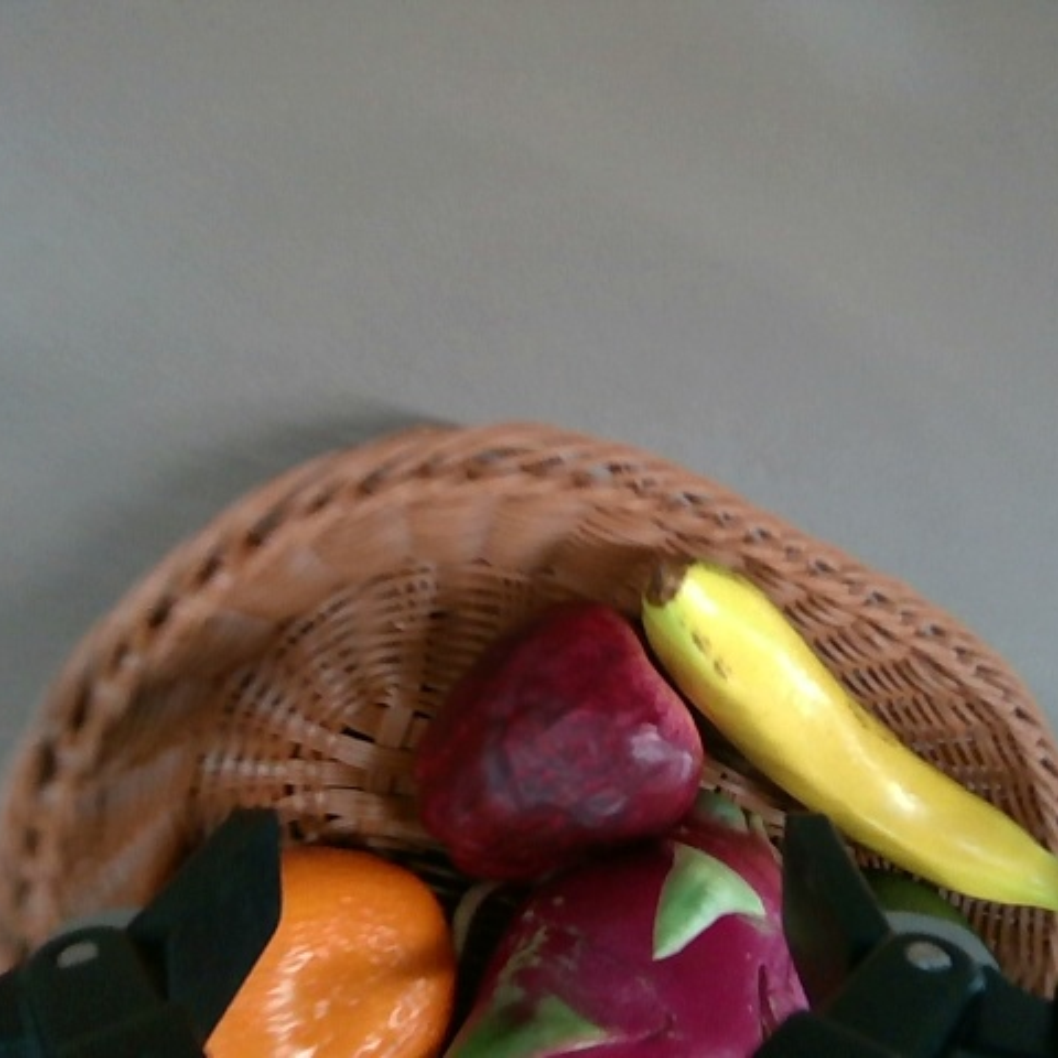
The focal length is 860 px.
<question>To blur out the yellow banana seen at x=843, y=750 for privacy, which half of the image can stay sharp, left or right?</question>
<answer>left</answer>
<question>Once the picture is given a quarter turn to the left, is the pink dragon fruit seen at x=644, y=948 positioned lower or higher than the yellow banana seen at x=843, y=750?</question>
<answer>lower</answer>
